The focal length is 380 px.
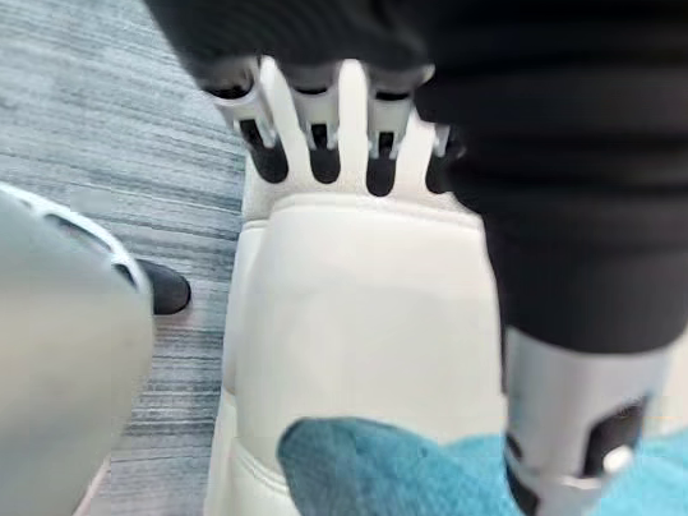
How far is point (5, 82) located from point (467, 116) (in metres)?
0.729

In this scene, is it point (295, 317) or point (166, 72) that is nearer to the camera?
point (295, 317)

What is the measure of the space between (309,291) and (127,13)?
1.909 ft

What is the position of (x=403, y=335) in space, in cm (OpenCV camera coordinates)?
(4.4, 5.7, 27.8)

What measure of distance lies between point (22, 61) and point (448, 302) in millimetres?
664

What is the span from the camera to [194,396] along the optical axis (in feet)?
1.939

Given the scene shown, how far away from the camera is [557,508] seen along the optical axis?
6.3 cm

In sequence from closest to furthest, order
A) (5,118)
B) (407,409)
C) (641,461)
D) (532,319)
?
(532,319) → (641,461) → (407,409) → (5,118)

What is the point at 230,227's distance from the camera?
2.081 ft

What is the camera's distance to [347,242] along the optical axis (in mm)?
294

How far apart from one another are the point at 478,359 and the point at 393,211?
0.133m

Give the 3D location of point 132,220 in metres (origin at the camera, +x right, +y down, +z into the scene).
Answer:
(-0.310, -0.053, 0.591)

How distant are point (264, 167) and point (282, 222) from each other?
168 millimetres

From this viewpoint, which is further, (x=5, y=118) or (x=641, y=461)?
(x=5, y=118)

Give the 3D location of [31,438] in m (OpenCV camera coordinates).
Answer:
(-0.138, 0.080, 0.172)

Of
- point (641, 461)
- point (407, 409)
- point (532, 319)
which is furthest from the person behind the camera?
point (407, 409)

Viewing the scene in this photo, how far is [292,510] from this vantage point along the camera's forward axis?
10.15 inches

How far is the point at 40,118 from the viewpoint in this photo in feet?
1.871

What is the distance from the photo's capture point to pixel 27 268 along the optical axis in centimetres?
18.5

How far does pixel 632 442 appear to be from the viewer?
0.056 metres

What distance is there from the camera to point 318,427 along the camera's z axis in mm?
104

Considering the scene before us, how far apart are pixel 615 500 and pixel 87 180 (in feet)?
2.214
